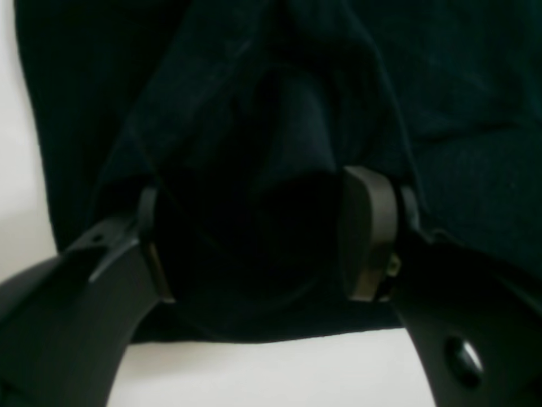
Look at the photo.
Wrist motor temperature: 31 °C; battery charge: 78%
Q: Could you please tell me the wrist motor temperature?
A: It is 31 °C.
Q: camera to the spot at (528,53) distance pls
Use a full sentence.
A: In this image, the depth of the spot at (528,53) is roughly 0.126 meters.
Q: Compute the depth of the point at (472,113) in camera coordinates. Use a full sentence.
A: The distance from the camera to the point at (472,113) comes out to 0.127 meters.
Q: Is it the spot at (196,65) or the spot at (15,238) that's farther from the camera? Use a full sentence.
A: Of the spot at (196,65) and the spot at (15,238), the one sitting further away is the spot at (15,238).
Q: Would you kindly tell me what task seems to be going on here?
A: The gripper seems to be handling a piece of cloth, perhaps to fold or straighten it.
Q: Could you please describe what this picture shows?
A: A close-up view shows two dark gripper fingers over a rumpled, very dark piece of fabric lying on a white surface.
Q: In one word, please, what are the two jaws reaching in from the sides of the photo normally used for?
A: Grasping
